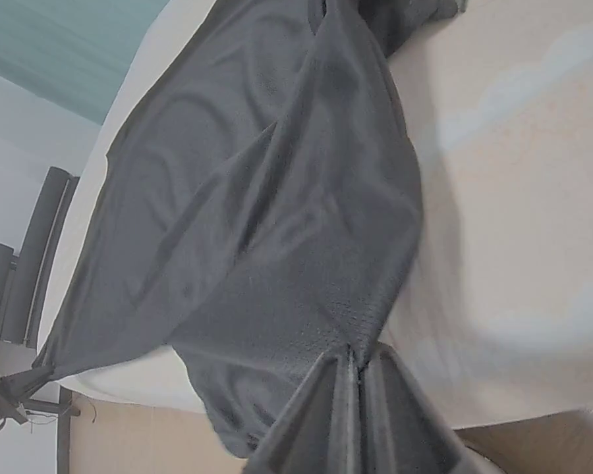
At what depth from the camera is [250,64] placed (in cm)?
25.7

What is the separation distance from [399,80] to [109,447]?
1.967 meters

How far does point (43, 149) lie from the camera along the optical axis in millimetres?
2083

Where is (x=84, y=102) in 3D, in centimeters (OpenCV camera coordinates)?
(-161.1, -92.0, 223.1)

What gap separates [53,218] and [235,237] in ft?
8.013

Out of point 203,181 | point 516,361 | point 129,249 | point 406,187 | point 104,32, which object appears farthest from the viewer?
point 104,32

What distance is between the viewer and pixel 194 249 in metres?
0.236

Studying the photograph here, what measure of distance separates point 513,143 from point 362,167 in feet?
0.186

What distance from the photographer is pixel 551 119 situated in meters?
0.083

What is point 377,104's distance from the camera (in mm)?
125

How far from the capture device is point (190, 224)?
0.825 feet

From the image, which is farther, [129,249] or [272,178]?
[129,249]

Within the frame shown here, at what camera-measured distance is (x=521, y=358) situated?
0.290 feet

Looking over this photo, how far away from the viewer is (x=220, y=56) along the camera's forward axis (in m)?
0.324

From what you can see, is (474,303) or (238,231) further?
(238,231)

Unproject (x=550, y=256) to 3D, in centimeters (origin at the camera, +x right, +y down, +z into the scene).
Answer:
(7.0, 0.8, 8.0)

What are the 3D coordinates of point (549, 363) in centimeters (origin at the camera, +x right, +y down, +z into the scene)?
(7.3, 4.1, 8.3)

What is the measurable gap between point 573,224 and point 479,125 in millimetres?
48

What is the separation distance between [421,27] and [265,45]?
0.157m

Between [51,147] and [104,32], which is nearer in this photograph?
[104,32]

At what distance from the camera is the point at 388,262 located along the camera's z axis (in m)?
0.113

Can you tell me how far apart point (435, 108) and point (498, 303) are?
77 mm

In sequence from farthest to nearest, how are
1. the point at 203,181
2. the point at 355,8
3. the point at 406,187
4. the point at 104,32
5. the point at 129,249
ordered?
the point at 104,32
the point at 129,249
the point at 203,181
the point at 355,8
the point at 406,187
